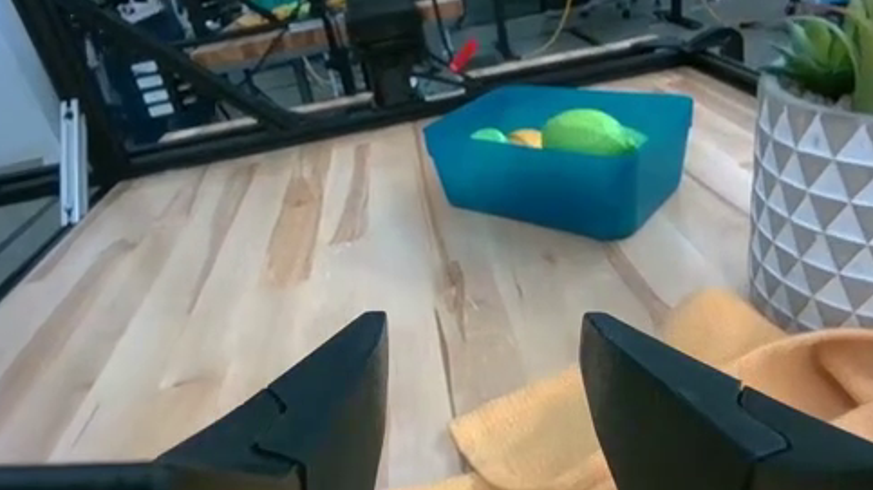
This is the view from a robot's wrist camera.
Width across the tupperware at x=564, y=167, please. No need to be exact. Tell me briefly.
About 197 mm across.
